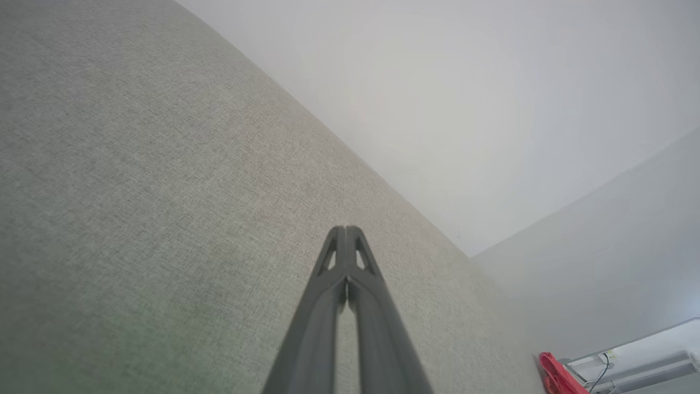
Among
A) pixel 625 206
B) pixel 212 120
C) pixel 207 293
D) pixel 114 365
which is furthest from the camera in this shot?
pixel 625 206

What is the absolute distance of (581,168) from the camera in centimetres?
64.4

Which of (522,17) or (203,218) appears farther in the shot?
(522,17)

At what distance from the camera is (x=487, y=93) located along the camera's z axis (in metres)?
0.57

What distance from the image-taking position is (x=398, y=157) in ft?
2.25

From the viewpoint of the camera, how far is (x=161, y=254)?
15.5 centimetres

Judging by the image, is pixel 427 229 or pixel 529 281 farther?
pixel 529 281

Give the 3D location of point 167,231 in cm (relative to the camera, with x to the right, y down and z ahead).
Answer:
(-11.4, 2.8, 16.4)

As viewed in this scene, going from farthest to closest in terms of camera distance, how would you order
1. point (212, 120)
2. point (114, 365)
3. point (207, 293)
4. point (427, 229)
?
point (427, 229) → point (212, 120) → point (207, 293) → point (114, 365)

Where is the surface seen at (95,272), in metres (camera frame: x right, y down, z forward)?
(-0.130, 0.045, 0.131)

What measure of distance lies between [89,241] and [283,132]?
0.713 feet

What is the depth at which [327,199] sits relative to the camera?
0.29 meters

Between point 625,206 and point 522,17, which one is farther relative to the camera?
point 625,206

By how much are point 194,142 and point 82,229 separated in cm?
10.5

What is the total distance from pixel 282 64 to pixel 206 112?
0.39 metres

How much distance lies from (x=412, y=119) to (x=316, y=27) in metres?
0.29

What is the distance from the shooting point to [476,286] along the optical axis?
0.45 m

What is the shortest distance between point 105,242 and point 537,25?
68.7 cm

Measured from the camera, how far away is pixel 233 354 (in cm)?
15.2

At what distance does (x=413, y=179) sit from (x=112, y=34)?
0.63m

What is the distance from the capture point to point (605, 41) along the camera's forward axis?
0.49 m

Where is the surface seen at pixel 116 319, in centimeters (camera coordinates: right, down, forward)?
(-11.6, 6.7, 12.7)

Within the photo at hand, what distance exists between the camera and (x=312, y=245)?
0.774 feet
